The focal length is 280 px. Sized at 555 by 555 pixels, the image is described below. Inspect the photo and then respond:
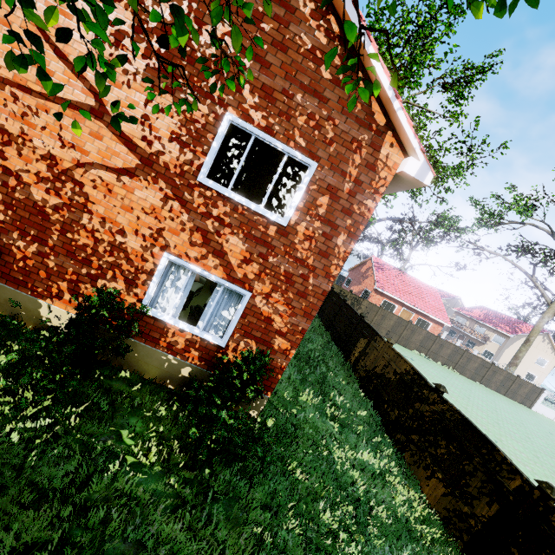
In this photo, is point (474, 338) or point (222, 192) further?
point (474, 338)

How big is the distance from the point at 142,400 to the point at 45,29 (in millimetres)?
5648

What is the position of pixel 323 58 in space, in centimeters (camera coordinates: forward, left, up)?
(522, -86, 412)

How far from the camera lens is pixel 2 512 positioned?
318 centimetres

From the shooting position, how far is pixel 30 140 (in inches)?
206

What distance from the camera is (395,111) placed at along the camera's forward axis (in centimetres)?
523

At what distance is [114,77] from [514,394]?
38.8 m

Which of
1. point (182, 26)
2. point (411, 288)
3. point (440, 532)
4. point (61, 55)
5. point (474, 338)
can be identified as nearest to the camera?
point (182, 26)

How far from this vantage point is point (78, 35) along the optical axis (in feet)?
16.2

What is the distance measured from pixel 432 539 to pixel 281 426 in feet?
12.6

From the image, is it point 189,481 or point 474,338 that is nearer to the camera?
point 189,481

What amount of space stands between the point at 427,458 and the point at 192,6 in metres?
11.4

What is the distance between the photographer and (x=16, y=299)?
581 cm

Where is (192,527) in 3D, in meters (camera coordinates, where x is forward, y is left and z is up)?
(4.00, 1.23, -3.60)

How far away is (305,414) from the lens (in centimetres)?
780

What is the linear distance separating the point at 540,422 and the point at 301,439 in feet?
99.1

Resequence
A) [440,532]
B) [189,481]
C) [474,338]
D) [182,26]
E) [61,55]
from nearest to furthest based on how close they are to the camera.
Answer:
[182,26] < [189,481] < [61,55] < [440,532] < [474,338]

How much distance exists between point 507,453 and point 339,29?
18276 mm

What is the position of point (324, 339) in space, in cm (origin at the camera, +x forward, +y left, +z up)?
(1573, -268, -351)

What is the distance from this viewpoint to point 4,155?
5254 mm

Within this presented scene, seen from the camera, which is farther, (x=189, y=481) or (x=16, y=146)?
(x=16, y=146)

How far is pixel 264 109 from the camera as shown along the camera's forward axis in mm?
5340

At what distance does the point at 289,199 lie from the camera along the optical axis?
5.86 meters
